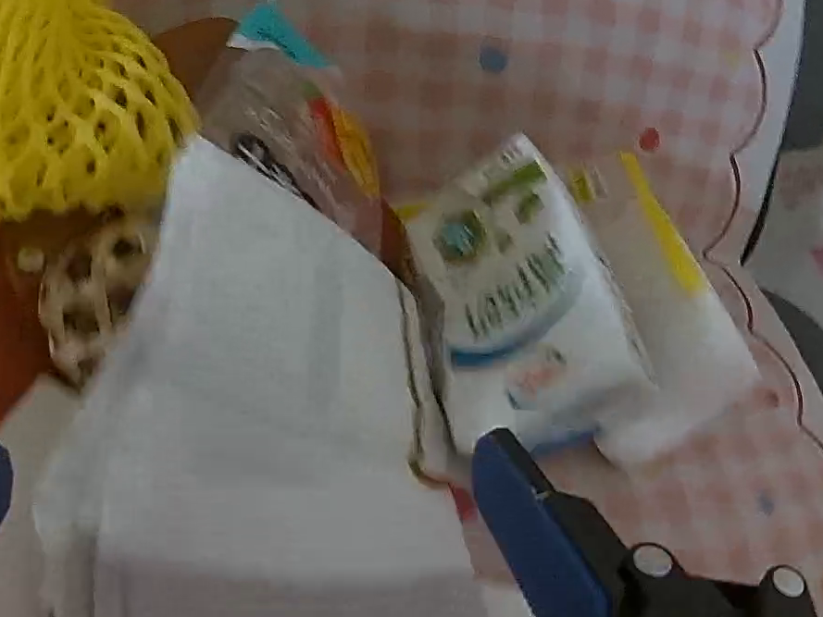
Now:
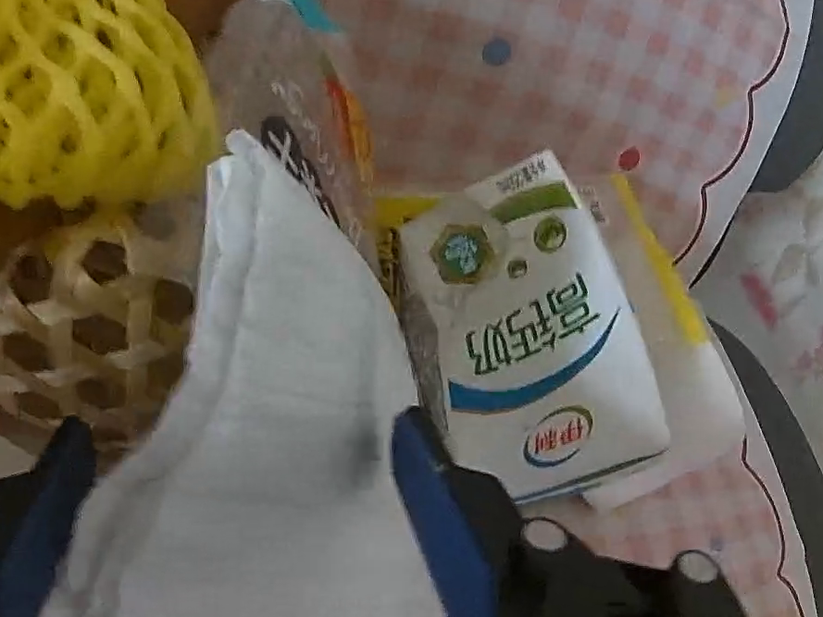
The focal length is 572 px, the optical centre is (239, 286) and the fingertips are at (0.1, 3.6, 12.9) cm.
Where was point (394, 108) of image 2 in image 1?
[413, 124]
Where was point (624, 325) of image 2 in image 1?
[603, 275]
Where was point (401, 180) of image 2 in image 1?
[429, 187]
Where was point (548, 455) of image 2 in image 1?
[529, 397]
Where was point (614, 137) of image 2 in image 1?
[628, 120]
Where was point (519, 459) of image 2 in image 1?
[506, 405]
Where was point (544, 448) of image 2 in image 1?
[525, 391]
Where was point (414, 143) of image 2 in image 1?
[437, 153]
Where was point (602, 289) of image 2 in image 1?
[573, 248]
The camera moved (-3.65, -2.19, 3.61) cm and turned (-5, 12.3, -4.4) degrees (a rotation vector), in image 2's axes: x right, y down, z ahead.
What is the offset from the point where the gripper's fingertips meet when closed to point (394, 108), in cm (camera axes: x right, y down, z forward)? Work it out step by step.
Match in image 1: (413, 124)
Lens distortion: small
Corrected for the turn = (413, 124) rotated by (5, -12.3, 4.4) degrees = (302, 86)
Shift in x = 302 - 394 = -92 px
Pixels from centre = 302 - 239 = 63 px
Depth = (focal length * move right - pixels from centre * move ahead) / shift = (572 * (-3.65) - 63 * 3.61) / (-92) = (-2087.8 - 227.43) / (-92) = -2315.23 / (-92) = 25.2 cm
Right of the camera: about 7.3 cm
Down from the camera: about -8.3 cm
From the fingertips = (right, down, depth) - fingertips = (7.3, -8.3, 25.2) - (0.1, 3.6, 12.9) = (7.2, -11.9, 12.3) cm
Between the fingers? no
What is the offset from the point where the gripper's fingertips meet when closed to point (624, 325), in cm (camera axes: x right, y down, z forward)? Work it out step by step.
Match in image 1: (603, 275)
Lens distortion: too large to triangulate
Estimated depth: about 15.4 cm
Right of the camera: about 12.5 cm
Down from the camera: about 1.3 cm
From the fingertips = (right, down, depth) - fingertips = (12.5, 1.3, 15.4) - (0.1, 3.6, 12.9) = (12.4, -2.3, 2.5) cm
Between the fingers? no
